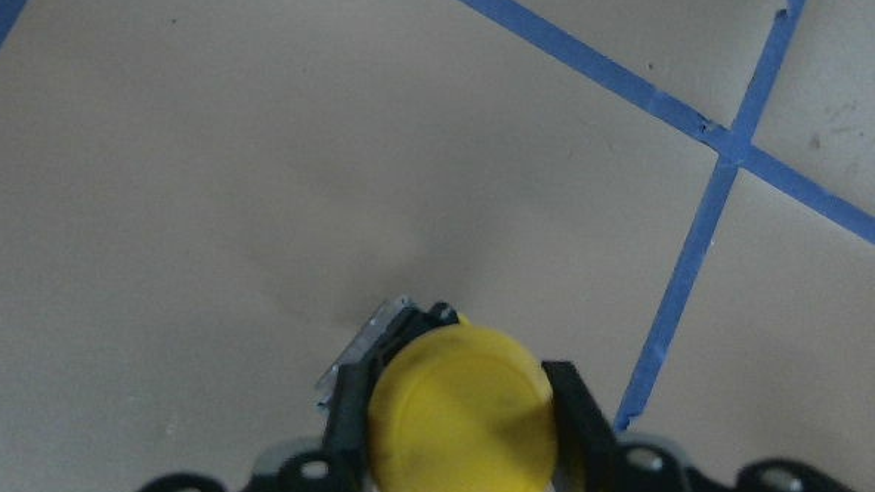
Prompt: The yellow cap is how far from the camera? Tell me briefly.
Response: In camera coordinates, the yellow cap has a depth of 0.135 m.

